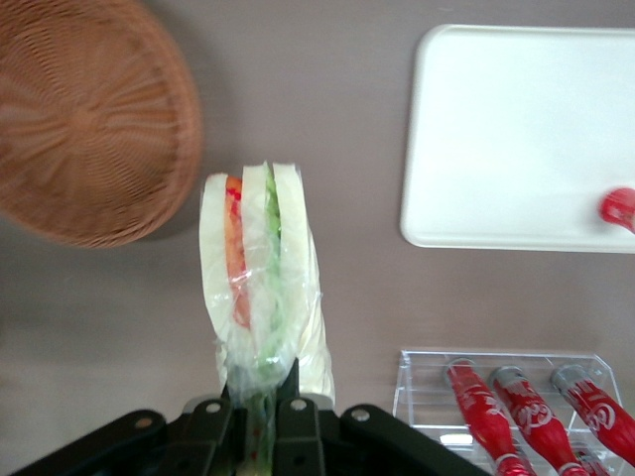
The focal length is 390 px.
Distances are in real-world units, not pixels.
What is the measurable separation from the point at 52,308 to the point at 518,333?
0.696 metres

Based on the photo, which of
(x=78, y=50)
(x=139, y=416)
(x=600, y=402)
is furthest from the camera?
(x=600, y=402)

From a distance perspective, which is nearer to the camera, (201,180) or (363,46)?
(363,46)

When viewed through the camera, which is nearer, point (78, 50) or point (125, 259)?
point (78, 50)

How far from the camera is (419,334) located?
0.579m

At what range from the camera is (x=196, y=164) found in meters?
0.435

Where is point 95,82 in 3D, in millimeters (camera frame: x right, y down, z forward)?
(-259, -185, 441)

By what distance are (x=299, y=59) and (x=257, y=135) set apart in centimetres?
10.0

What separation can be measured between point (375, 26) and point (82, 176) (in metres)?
0.399

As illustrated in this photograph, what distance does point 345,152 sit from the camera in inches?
19.05

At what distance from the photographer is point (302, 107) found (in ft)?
1.526

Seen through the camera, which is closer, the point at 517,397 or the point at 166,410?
the point at 517,397

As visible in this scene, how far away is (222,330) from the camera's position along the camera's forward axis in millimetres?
145

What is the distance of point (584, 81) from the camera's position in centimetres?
45.1

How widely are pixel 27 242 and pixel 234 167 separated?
31.3 cm

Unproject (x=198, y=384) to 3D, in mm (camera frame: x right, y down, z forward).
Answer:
(-194, 226, 613)

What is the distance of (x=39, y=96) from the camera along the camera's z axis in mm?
447

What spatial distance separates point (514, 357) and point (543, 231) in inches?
8.14

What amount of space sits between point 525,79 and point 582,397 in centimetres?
42.7

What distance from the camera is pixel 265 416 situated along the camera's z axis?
4.96 inches

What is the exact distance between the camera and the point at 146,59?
432 mm

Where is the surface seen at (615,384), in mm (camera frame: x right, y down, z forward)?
(457, 219, 593)

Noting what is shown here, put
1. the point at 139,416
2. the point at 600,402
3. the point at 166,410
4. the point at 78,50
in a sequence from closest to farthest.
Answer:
the point at 139,416 < the point at 78,50 < the point at 600,402 < the point at 166,410
